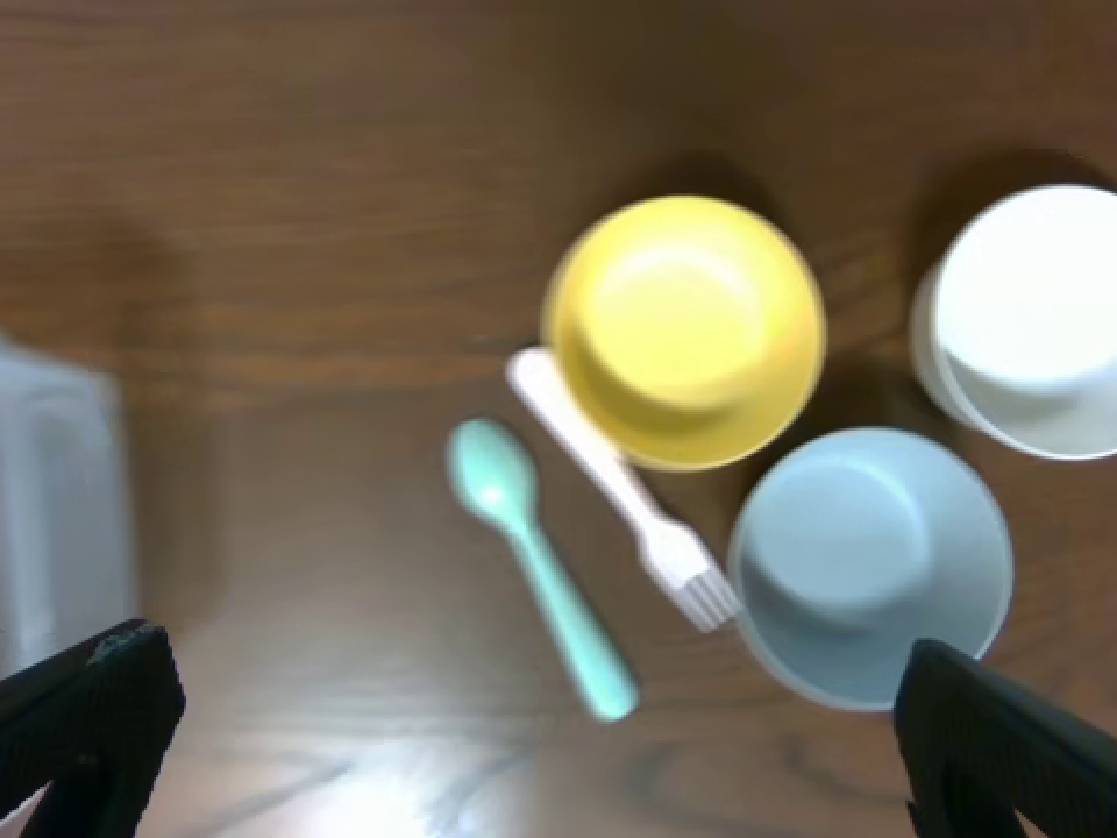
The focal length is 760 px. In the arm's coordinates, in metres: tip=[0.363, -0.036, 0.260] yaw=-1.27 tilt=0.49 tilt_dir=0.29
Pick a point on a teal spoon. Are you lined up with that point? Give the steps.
Teal spoon: pixel (494, 478)
Spot straight below the gripper: (526, 521)
Offset right in the picture: about -0.015 m
Offset up in the picture: about 0.022 m
Picture right, in the arm's axes = (cos(yaw), sin(yaw)) = (cos(-1.27), sin(-1.27)) = (0.296, -0.955)
Picture up, in the arm's axes = (-sin(yaw), cos(yaw)) = (0.955, 0.296)
Move = offset right * picture right + offset up * picture up = -0.015 * (0.296, -0.955) + 0.022 * (0.955, 0.296) = (0.017, 0.021) m
Target = tip + move = (0.363, -0.036) + (0.017, 0.021) = (0.380, -0.015) m
Distance to move = sqrt(0.017^2 + 0.021^2) = 0.027 m
Lined up (within 0.02 m)? 0.027 >= 0.02, so no
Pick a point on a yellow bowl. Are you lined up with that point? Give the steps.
Yellow bowl: pixel (685, 329)
Spot straight below the gripper: (526, 521)
Offset right in the picture: about 0.076 m
Offset up in the picture: about 0.095 m
Picture right, in the arm's axes = (cos(yaw), sin(yaw)) = (cos(-1.27), sin(-1.27)) = (0.296, -0.955)
Picture up, in the arm's axes = (-sin(yaw), cos(yaw)) = (0.955, 0.296)
Move = offset right * picture right + offset up * picture up = 0.076 * (0.296, -0.955) + 0.095 * (0.955, 0.296) = (0.113, -0.044) m
Target = tip + move = (0.363, -0.036) + (0.113, -0.044) = (0.476, -0.080) m
Distance to move = sqrt(0.113^2 + (-0.044)^2) = 0.121 m
Lined up (within 0.02 m)? 0.121 >= 0.02, so no
